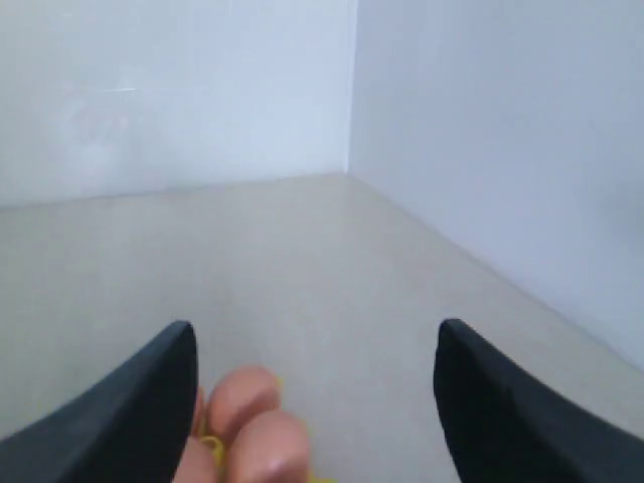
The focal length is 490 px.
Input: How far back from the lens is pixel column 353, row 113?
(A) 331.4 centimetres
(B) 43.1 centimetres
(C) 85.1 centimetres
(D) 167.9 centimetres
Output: C
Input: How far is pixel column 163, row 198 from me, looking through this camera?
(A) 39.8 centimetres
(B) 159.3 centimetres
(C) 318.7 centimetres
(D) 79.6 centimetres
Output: D
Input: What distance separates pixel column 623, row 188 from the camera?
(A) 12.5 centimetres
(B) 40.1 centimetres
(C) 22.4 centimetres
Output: B
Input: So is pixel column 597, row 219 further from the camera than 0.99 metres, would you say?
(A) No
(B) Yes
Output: A
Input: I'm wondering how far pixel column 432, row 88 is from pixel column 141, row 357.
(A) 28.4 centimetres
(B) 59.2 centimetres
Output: B
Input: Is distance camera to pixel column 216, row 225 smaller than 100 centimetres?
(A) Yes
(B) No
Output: A
